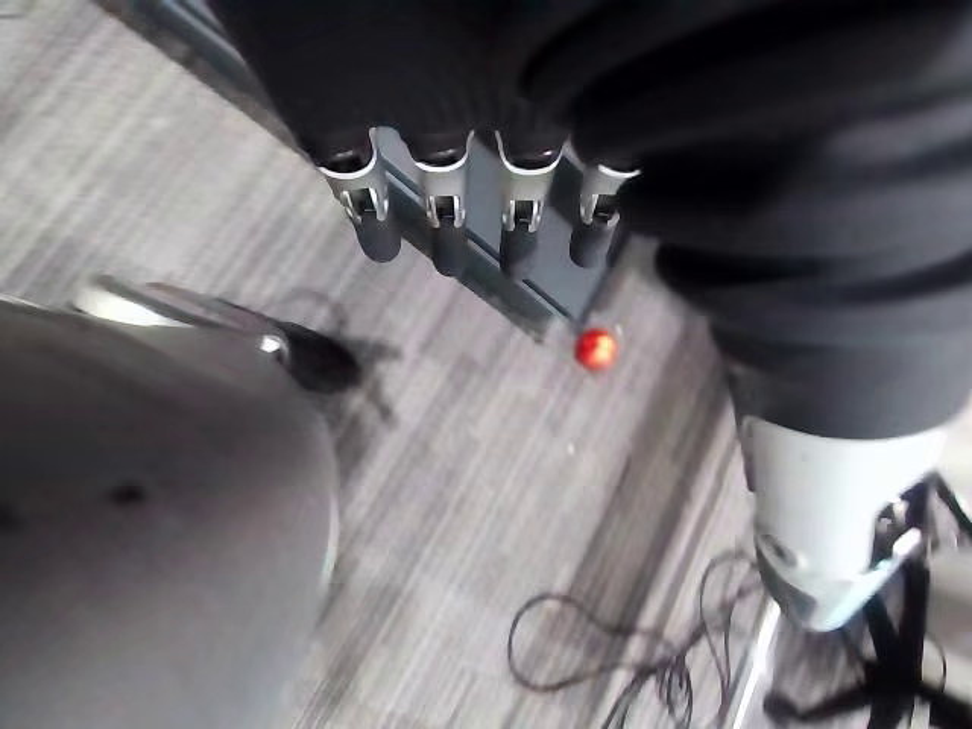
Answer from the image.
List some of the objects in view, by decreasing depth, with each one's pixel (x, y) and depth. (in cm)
1. black cable: [851, 646]; 100.8 cm
2. black tripod stand: [892, 682]; 89.3 cm
3. black cable: [670, 673]; 80.0 cm
4. red ball: [596, 348]; 68.2 cm

